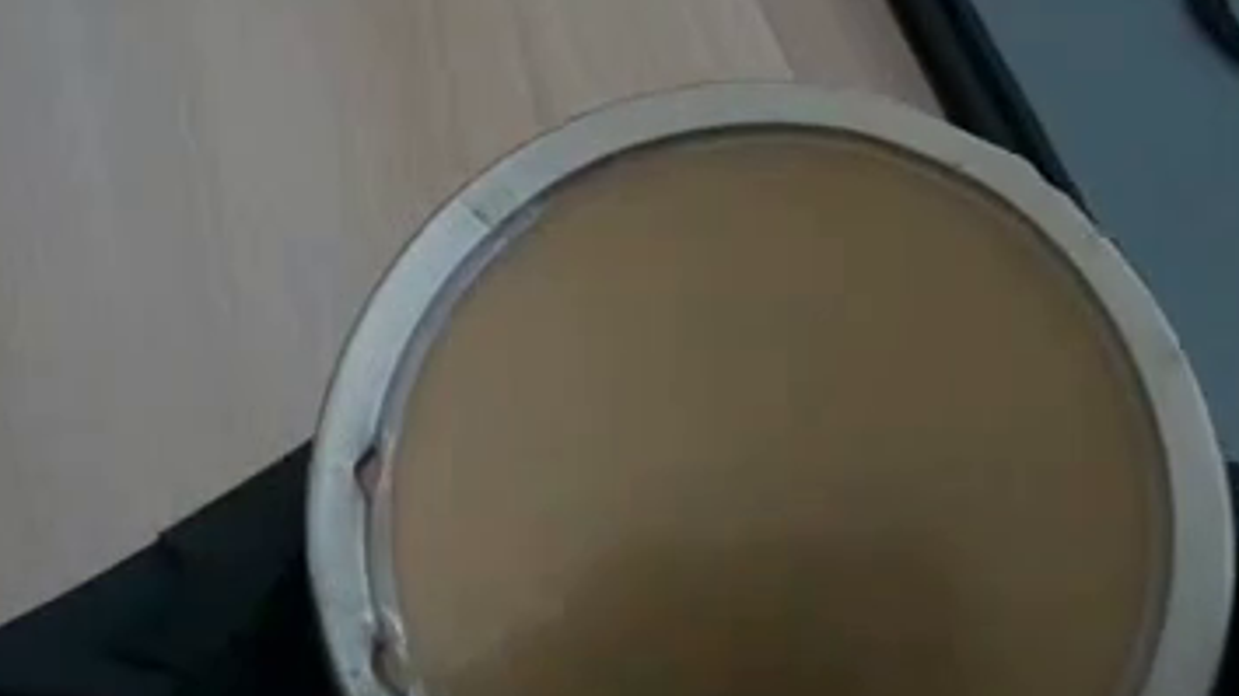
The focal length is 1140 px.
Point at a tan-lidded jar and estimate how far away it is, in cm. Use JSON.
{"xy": [771, 491], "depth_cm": 8.1}
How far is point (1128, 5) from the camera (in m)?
1.366
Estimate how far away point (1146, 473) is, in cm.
7.6
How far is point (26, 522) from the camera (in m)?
0.197
